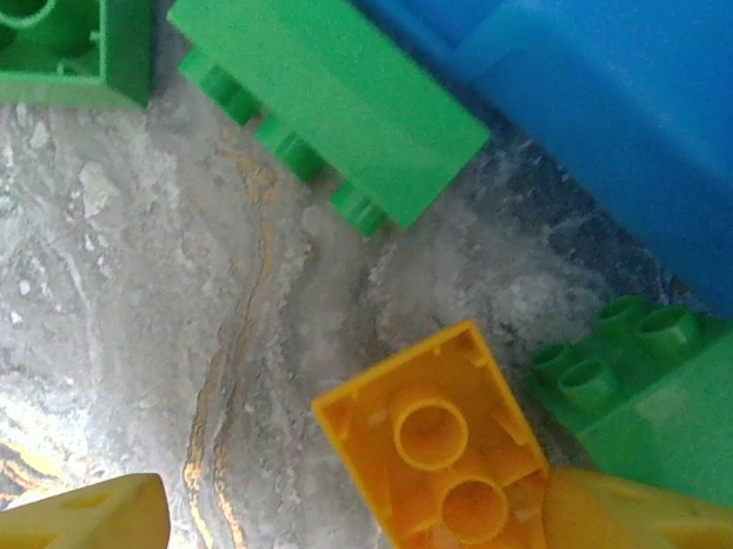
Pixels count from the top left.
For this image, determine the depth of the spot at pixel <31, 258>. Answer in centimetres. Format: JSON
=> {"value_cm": 11.2}
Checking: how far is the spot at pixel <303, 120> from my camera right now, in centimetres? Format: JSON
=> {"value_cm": 8.1}
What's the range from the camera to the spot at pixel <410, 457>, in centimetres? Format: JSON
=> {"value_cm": 9.4}
